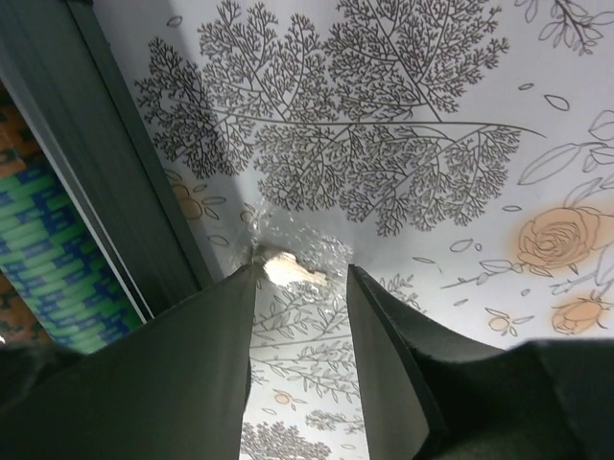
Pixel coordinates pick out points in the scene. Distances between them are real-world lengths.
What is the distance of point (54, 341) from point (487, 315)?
171 mm

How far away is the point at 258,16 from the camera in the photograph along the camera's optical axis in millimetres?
116

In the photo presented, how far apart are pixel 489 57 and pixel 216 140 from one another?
0.094 m

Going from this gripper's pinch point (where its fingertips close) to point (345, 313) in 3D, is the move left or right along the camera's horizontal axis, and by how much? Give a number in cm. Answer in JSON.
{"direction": "right", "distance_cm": 2.0}

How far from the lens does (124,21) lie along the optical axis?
0.399 feet

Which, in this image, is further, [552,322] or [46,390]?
[552,322]

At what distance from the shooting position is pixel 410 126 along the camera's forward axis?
12.6 centimetres

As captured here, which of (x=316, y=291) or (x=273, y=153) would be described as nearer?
(x=273, y=153)

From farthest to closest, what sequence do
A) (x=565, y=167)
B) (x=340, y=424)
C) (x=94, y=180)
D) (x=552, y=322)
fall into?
(x=340, y=424), (x=552, y=322), (x=565, y=167), (x=94, y=180)

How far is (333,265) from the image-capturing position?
15.7cm

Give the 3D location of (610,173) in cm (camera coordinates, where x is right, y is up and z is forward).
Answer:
(10.2, 1.9, 12.4)

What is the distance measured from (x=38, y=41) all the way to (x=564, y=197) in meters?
0.164

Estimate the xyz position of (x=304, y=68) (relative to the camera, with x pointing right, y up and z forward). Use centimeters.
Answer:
(0.0, 5.3, 12.1)

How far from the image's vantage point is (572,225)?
135 millimetres

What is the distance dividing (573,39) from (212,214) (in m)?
0.133

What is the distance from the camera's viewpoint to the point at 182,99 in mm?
131

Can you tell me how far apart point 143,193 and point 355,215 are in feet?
0.248

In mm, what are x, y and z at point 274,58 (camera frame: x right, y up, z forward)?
(-10, 56, 121)

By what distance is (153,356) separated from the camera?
0.208 ft

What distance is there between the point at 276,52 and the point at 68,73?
0.196 ft

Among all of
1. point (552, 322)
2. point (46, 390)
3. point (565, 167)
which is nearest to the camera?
point (46, 390)

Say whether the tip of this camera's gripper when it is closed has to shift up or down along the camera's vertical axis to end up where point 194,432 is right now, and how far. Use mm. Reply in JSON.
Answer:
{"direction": "down", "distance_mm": 19}

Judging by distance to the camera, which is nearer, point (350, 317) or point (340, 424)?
point (350, 317)

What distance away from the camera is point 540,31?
10.8 centimetres

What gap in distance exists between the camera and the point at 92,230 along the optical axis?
10.0cm

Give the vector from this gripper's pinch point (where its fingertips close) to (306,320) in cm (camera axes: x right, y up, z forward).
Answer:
(0.3, -2.4, 2.4)

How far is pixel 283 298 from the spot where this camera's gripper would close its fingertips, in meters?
0.025
